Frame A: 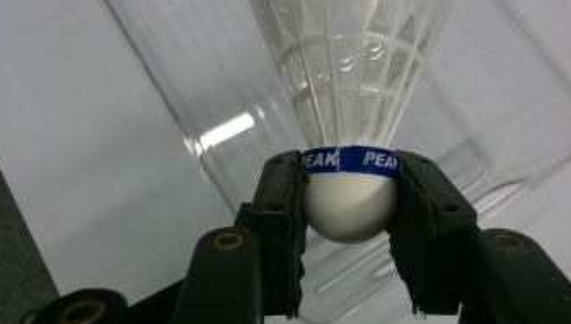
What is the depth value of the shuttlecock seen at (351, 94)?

8.6 centimetres.

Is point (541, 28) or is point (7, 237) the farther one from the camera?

Point (7, 237).

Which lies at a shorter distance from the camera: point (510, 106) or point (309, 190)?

Point (309, 190).

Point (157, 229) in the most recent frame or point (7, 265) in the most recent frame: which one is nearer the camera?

Point (157, 229) in the most recent frame.

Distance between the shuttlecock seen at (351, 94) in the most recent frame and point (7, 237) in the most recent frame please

87.4 centimetres.

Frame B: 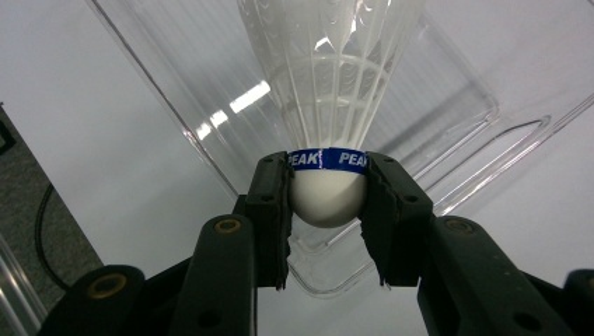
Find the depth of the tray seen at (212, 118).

18.8 centimetres.

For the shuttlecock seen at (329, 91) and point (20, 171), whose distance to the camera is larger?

Point (20, 171).

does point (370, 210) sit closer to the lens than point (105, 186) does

Yes.

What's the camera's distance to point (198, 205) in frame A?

21.3 centimetres.

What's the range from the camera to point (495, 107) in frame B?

19.0 centimetres.

